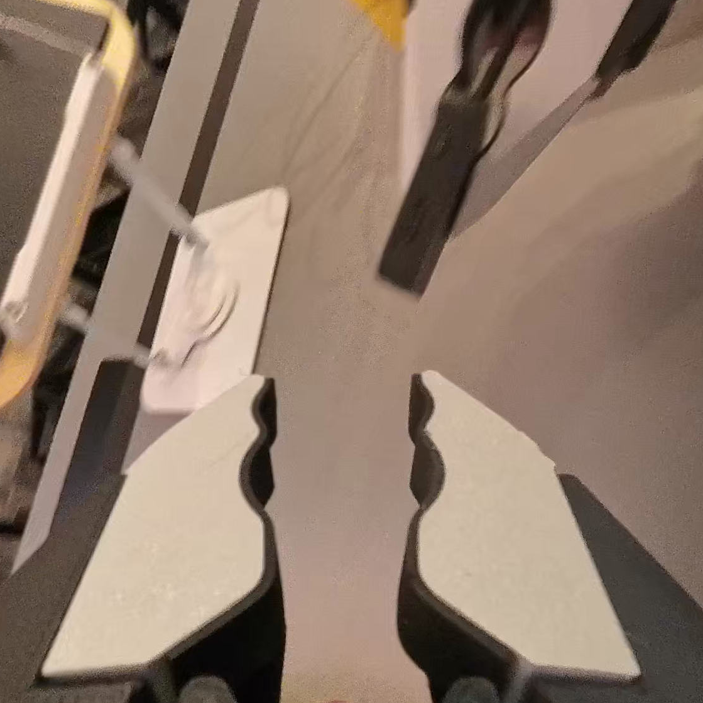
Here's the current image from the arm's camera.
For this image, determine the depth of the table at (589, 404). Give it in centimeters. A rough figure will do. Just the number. 27
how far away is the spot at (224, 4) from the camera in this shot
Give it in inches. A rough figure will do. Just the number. 29
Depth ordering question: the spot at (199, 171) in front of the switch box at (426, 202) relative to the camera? nope
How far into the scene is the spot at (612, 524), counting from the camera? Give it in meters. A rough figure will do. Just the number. 0.08
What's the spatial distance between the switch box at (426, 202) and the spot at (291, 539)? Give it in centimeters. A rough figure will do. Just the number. 27
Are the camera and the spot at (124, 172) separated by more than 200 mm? yep
